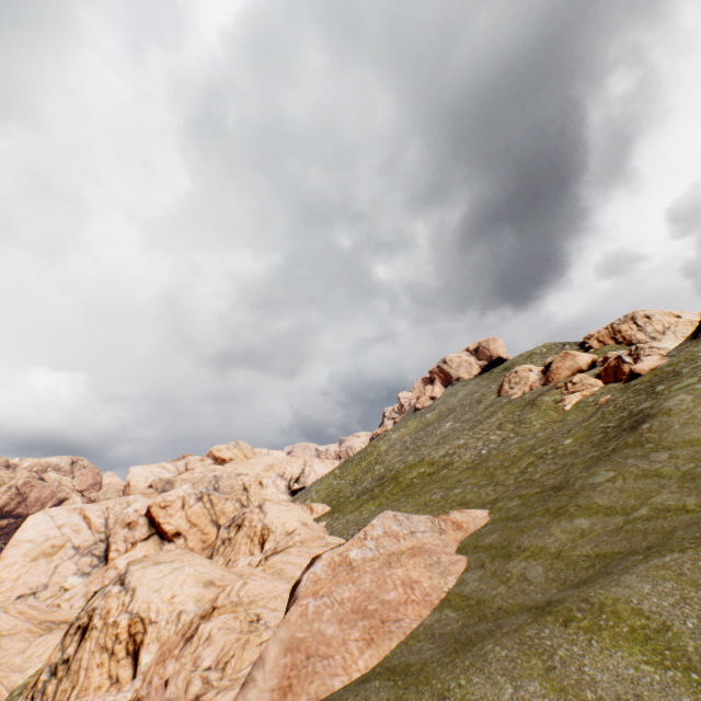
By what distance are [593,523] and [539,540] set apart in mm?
1823

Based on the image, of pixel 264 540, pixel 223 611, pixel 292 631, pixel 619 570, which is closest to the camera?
pixel 619 570

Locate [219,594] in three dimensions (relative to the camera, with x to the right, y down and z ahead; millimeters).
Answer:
(-6103, 11364, 16344)

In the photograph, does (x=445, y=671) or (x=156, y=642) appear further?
(x=156, y=642)

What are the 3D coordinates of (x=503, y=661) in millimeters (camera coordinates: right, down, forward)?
(2394, 4866, 5492)

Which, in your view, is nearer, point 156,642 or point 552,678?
point 552,678

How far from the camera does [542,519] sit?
13984 mm

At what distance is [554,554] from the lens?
1063 cm

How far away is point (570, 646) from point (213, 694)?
10.1m

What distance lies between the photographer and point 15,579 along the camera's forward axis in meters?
62.7

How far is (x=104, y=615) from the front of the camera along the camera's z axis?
65.7 feet

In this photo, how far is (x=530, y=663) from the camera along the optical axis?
533 cm

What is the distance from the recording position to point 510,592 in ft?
31.0

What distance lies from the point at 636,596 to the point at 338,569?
10.8 meters

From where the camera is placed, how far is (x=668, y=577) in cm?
611

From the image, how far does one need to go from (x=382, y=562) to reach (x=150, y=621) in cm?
1438

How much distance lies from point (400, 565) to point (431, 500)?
18682mm

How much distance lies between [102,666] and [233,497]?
58305 mm

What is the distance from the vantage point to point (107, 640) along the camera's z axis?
60.6 feet

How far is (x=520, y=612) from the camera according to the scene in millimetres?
7414

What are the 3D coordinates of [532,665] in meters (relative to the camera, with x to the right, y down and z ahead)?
(2.75, 4.74, 5.28)

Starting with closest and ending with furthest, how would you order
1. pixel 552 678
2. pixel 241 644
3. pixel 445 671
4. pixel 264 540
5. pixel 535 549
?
pixel 552 678 < pixel 445 671 < pixel 535 549 < pixel 241 644 < pixel 264 540

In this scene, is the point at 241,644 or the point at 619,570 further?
the point at 241,644
